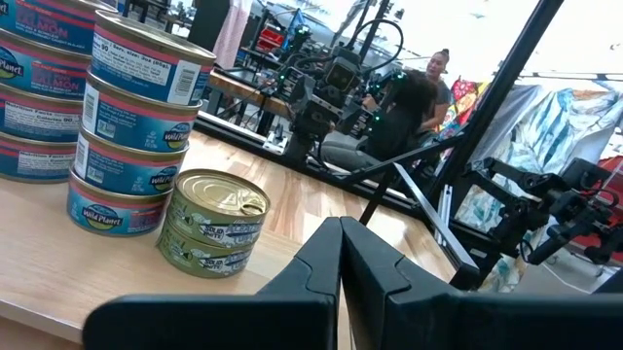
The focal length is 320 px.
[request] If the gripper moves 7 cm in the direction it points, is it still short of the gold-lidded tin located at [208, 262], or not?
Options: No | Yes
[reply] Yes
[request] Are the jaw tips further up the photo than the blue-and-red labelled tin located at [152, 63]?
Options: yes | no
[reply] no
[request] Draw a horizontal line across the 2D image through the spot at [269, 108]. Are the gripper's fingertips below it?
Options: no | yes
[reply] yes
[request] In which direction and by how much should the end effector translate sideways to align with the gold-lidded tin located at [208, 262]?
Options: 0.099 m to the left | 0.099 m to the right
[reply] 0.099 m to the left
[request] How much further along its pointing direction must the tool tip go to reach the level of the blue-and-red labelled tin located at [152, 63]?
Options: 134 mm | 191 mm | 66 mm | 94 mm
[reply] 134 mm
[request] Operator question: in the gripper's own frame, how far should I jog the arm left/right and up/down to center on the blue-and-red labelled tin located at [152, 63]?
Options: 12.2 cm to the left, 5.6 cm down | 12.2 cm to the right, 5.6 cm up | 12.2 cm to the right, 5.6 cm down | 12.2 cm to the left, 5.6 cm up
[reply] 12.2 cm to the left, 5.6 cm up
